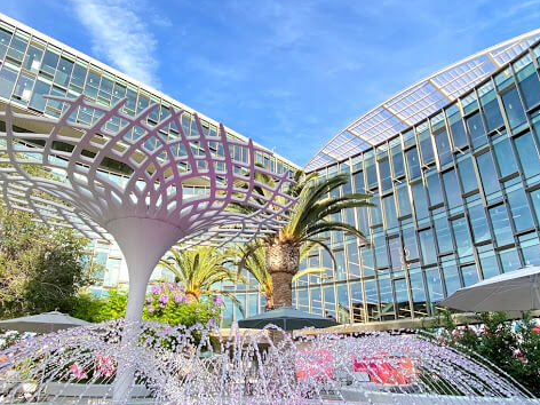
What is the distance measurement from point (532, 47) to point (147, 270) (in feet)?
86.5

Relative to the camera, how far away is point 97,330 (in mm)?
9194

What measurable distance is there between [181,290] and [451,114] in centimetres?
2492

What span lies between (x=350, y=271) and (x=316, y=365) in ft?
83.0

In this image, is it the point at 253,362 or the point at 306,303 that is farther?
the point at 306,303

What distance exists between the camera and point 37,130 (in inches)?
1303

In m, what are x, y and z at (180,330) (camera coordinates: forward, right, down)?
(13.24, -3.05, 4.35)

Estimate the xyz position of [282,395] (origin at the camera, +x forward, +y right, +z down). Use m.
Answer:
(8.98, 0.27, 4.47)

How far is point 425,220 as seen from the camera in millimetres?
29477

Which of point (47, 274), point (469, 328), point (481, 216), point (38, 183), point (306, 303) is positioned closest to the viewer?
point (38, 183)

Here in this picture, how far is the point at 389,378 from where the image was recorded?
1115cm

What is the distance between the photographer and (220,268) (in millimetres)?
22970

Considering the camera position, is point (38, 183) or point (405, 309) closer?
point (38, 183)

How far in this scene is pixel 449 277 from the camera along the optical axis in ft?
87.6

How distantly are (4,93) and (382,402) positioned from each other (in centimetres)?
3107

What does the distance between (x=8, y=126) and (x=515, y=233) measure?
82.9 ft

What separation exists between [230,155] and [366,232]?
26.1m

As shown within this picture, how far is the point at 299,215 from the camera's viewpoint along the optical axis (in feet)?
48.2

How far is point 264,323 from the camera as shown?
12.1 meters

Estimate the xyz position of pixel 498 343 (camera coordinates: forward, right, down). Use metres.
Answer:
(10.34, 5.91, 3.69)

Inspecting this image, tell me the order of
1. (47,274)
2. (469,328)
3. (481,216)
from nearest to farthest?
(469,328) → (47,274) → (481,216)

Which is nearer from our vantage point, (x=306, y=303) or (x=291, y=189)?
(x=291, y=189)

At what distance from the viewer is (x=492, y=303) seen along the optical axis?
7.33 metres
